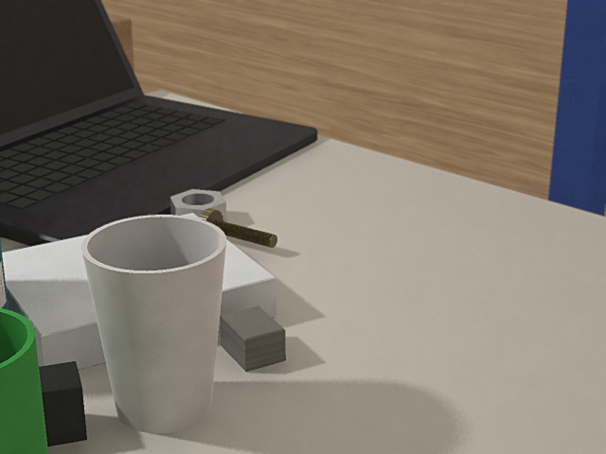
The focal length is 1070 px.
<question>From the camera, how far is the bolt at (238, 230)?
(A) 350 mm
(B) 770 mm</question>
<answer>B</answer>
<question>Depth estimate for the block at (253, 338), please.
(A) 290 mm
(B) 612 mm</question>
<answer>B</answer>
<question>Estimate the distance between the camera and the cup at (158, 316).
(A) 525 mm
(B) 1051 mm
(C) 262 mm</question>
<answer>A</answer>
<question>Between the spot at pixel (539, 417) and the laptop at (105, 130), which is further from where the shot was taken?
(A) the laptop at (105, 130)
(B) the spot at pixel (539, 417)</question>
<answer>A</answer>
